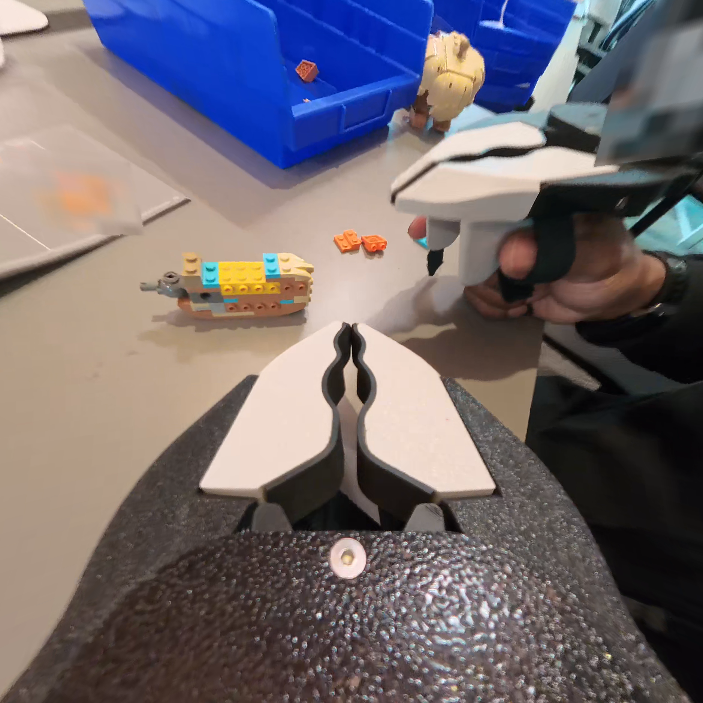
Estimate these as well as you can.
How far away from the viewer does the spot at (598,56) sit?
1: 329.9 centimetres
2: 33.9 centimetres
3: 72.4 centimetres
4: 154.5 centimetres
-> 4
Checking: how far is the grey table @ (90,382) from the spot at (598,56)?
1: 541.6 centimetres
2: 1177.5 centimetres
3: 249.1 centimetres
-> 3
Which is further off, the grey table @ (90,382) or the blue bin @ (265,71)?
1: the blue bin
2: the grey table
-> 1
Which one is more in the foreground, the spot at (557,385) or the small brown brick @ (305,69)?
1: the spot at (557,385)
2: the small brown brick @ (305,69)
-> 1
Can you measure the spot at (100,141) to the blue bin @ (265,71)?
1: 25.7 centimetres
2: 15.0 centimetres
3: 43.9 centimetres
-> 2
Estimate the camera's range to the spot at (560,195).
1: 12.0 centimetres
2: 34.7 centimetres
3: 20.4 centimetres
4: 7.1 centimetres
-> 1
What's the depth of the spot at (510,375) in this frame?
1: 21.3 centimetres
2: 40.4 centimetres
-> 1
